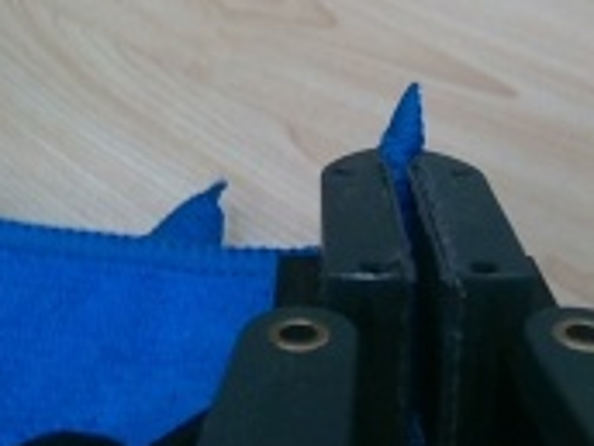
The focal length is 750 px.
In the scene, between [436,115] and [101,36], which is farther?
[101,36]

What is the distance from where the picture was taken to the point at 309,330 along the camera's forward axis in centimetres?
7.2

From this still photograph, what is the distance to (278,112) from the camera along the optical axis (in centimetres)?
25.3

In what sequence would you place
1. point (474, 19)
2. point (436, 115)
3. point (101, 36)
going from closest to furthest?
1. point (436, 115)
2. point (474, 19)
3. point (101, 36)

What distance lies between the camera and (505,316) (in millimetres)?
77

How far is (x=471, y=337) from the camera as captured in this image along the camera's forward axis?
77 mm

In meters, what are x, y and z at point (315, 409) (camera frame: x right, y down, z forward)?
(0.002, 0.015, 0.062)

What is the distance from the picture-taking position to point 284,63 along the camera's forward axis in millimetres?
265

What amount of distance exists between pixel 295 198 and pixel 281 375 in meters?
0.17

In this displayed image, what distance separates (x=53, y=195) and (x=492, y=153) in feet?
0.46

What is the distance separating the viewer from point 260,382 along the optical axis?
2.53 inches

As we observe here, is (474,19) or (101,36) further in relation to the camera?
(101,36)

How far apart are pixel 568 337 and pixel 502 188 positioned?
16.1 cm

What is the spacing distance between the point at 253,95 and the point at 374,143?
0.05 metres

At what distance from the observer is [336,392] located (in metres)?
0.06

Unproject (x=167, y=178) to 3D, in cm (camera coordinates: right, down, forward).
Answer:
(-4.1, -1.5, 24.4)

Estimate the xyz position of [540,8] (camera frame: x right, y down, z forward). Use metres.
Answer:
(0.089, -0.078, 0.263)

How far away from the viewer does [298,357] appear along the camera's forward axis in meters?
0.07

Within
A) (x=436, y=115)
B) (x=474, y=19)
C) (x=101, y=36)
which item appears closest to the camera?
(x=436, y=115)

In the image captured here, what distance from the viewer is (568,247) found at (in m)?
0.21
